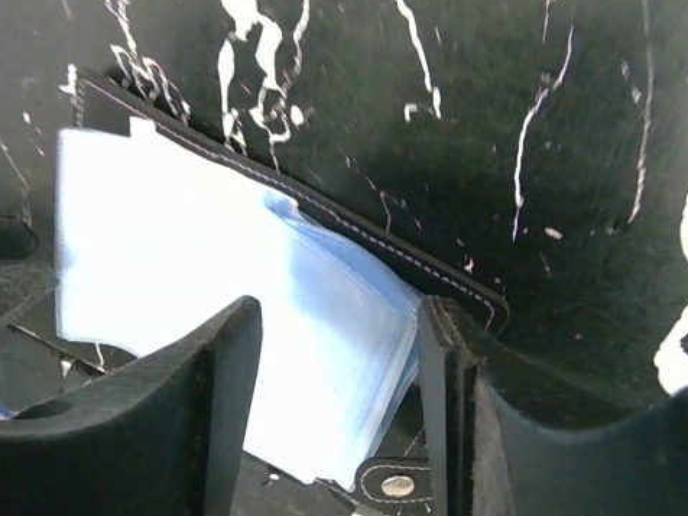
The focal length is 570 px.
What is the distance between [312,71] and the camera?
0.518 ft

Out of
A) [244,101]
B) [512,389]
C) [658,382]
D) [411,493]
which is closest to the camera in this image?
[512,389]

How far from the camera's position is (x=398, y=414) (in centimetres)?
19.1

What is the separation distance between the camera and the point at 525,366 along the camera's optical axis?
0.307ft

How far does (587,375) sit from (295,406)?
94 mm

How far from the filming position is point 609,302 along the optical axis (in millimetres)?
147

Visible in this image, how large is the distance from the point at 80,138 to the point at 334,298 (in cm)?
9.1

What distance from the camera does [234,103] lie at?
174 mm

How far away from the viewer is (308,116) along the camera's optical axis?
165mm

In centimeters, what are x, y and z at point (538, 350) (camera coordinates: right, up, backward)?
(5.6, -2.7, -16.2)

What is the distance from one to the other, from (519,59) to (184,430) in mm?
109

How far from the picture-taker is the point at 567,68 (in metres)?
0.129

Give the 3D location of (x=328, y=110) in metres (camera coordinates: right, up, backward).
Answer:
(-0.004, 0.042, -0.161)

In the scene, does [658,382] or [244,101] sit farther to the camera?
[244,101]

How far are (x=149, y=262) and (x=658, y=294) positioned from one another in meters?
0.156

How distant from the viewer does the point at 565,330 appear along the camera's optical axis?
0.156 metres

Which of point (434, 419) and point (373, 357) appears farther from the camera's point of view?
point (373, 357)

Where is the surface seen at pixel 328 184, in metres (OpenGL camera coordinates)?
(-0.004, 0.022, -0.171)

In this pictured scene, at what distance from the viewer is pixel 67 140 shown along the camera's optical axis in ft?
0.580

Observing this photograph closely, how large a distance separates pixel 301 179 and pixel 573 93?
0.268 feet

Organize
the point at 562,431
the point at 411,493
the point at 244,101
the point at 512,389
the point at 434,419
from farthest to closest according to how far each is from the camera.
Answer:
the point at 411,493, the point at 244,101, the point at 434,419, the point at 512,389, the point at 562,431

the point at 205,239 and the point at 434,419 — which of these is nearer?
the point at 434,419

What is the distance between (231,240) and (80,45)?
85 millimetres
